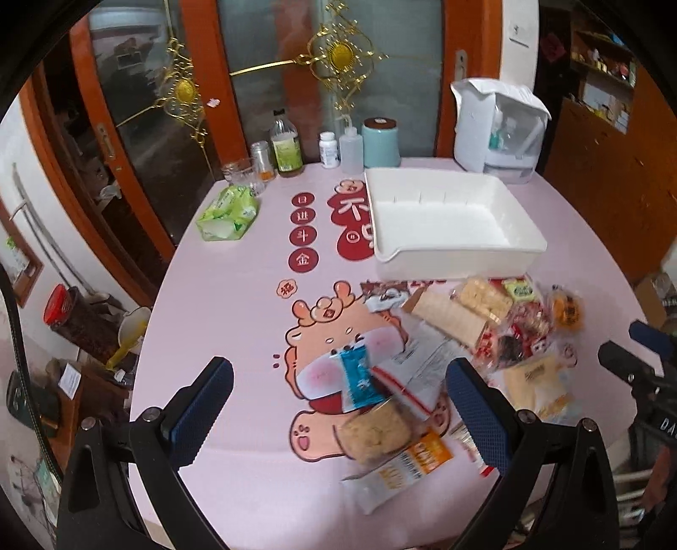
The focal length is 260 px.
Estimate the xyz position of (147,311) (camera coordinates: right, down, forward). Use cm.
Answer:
(-97.5, 12.6, 108.1)

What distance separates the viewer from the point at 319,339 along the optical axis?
36.1 cm

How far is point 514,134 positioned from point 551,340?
0.546m

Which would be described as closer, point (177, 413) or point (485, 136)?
point (177, 413)

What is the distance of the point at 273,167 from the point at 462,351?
0.623 meters

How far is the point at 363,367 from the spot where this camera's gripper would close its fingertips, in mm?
194

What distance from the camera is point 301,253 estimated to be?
46.9 centimetres

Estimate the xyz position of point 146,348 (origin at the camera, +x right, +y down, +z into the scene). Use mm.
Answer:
(-335, 108, 362)

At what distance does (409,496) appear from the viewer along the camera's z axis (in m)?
0.221

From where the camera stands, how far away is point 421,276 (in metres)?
0.396

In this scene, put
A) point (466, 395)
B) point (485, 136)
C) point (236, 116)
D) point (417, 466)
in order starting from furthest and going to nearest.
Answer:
point (236, 116) → point (485, 136) → point (417, 466) → point (466, 395)

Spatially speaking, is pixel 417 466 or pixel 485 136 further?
pixel 485 136

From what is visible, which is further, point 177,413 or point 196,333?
point 196,333

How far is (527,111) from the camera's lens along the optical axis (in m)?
0.430

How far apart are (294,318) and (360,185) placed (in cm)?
39.1

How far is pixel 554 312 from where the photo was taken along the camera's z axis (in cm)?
31.3

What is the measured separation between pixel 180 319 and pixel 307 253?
0.261m

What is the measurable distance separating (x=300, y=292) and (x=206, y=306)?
16.8cm

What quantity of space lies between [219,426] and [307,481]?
13.5 cm

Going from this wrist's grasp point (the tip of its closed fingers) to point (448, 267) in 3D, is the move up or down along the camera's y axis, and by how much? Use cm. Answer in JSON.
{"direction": "up", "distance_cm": 6.5}

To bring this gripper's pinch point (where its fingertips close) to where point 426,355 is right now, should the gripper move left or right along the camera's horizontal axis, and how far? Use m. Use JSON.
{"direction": "right", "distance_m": 0.108}

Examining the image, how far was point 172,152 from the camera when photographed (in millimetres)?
640

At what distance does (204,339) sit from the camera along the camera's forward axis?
37.0 centimetres

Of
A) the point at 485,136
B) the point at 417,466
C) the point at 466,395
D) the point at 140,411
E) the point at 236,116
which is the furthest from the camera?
the point at 236,116

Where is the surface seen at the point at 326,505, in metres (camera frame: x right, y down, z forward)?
(-0.012, 0.252, 0.222)

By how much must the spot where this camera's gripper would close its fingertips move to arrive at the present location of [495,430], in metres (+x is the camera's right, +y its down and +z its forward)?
(0.050, 0.010, -0.069)

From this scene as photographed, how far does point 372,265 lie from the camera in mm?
439
